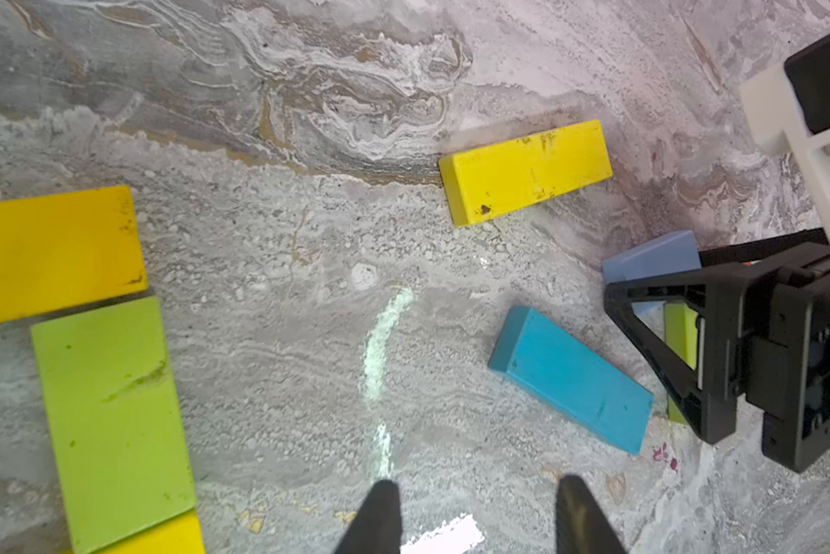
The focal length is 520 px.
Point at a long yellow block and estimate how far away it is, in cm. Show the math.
Position in the image: (508, 176)
Opposite edges: (518, 138), (534, 203)
Size in the image = sqrt((534 - 518)**2 + (203 - 138)**2) = 67 px
True size ~ 2.8 cm
Distance from the camera = focal length * true size / size in the image = 520 * 2.8 / 67 = 21.7 cm
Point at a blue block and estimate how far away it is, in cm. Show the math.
Position in the image: (544, 358)
Opposite edges: (557, 409), (593, 351)
Size in the image = sqrt((593 - 557)**2 + (409 - 351)**2) = 68 px
True size ~ 3.0 cm
Distance from the camera = focal length * true size / size in the image = 520 * 3.0 / 68 = 22.9 cm
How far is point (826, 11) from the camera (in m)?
0.44
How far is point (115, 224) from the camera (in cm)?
14.9
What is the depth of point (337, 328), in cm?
19.5
